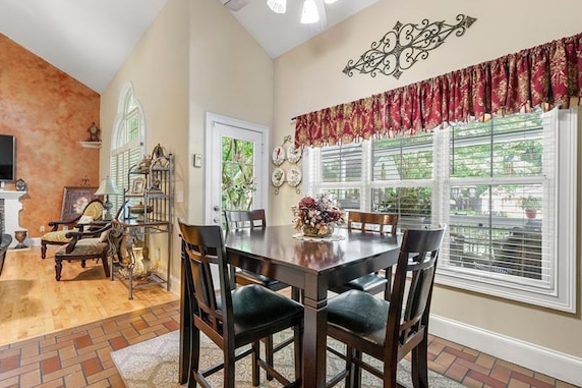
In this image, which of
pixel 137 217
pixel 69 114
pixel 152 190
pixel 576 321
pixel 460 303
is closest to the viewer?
pixel 576 321

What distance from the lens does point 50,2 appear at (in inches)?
159

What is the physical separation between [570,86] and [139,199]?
4.84m

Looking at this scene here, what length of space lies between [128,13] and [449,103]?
4205mm

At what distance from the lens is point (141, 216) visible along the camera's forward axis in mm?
3932

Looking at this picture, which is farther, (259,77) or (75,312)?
(259,77)

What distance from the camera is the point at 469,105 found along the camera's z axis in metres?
2.27

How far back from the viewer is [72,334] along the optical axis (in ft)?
7.43

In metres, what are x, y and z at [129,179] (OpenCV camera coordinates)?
(-2.53, -0.22, 4.36)

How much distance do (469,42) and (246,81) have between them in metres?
2.44

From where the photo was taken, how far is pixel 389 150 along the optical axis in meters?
2.93

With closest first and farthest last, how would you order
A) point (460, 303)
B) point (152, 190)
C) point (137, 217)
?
point (460, 303)
point (152, 190)
point (137, 217)

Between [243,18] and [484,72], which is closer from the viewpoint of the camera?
[484,72]

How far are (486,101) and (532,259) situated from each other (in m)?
1.19

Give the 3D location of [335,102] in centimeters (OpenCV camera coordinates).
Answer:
(49, -103, 326)

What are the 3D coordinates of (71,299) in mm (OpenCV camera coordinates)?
(-2375, 1145, 2972)

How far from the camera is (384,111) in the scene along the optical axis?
9.10ft

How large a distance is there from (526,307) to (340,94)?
249 centimetres

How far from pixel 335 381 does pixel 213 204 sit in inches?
93.4

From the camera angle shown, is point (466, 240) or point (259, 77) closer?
point (466, 240)

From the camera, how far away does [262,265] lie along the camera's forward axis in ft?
4.43

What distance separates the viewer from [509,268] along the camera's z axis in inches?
87.0

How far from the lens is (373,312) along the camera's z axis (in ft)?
4.63
